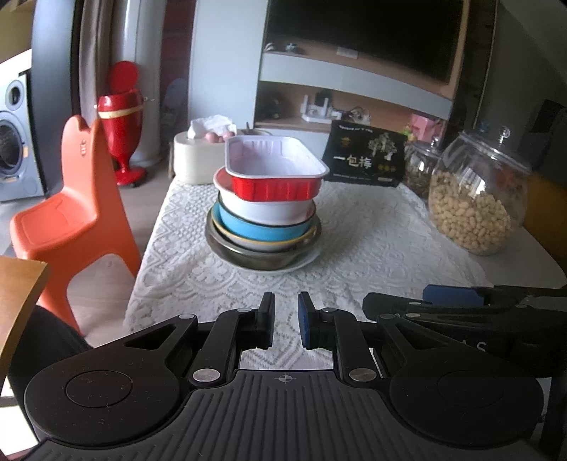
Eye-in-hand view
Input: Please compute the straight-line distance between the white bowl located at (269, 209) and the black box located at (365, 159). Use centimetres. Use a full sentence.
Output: Going straight from the white bowl located at (269, 209) to the black box located at (365, 159) covers 45.9 centimetres.
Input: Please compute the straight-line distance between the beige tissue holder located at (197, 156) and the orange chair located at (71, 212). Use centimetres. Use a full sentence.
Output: Going straight from the beige tissue holder located at (197, 156) to the orange chair located at (71, 212) covers 47.7 centimetres.
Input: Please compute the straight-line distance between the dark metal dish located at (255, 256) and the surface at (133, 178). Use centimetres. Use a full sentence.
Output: Going straight from the dark metal dish located at (255, 256) to the surface at (133, 178) covers 133.7 centimetres.
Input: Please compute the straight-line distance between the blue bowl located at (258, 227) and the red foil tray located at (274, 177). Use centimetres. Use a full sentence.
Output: Going straight from the blue bowl located at (258, 227) to the red foil tray located at (274, 177) covers 7.9 centimetres.
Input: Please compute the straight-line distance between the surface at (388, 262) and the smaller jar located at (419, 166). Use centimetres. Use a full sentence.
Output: Going straight from the surface at (388, 262) to the smaller jar located at (419, 166) covers 38.6 centimetres.
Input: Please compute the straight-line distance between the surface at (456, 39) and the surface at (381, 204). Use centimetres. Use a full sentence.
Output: Going straight from the surface at (456, 39) to the surface at (381, 204) covers 229.9 centimetres.
